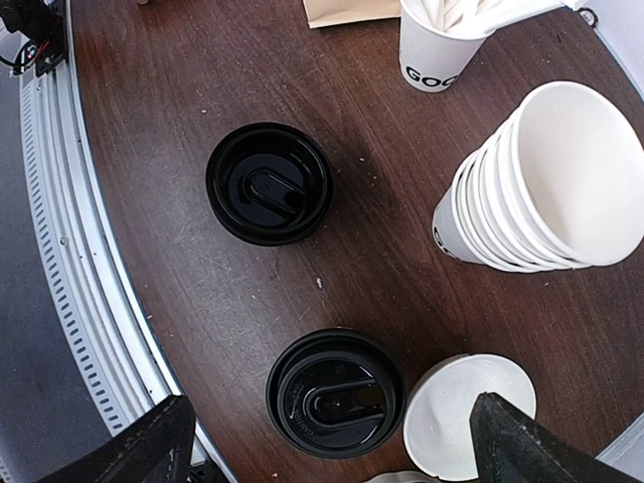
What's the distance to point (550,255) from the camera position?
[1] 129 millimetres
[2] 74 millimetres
1

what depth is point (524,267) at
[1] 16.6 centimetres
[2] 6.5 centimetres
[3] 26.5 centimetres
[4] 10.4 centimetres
1

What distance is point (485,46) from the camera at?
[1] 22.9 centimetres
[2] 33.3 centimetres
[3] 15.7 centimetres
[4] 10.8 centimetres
2

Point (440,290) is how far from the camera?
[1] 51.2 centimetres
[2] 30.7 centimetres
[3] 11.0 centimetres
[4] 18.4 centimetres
2

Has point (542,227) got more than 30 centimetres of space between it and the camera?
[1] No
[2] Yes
1

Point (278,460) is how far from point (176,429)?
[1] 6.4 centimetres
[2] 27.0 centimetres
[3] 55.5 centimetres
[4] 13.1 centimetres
2

